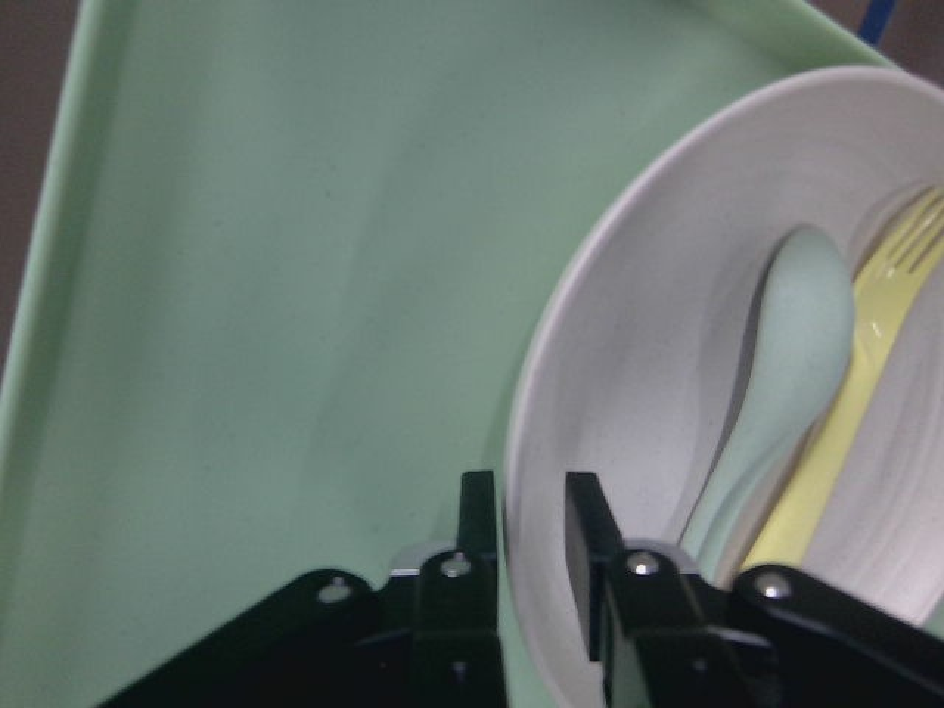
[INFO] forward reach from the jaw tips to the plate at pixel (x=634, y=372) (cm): 3
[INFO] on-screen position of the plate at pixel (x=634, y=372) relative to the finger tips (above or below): above
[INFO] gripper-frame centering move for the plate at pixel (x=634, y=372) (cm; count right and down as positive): (+3, -3)
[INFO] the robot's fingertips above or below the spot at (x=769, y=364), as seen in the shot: below
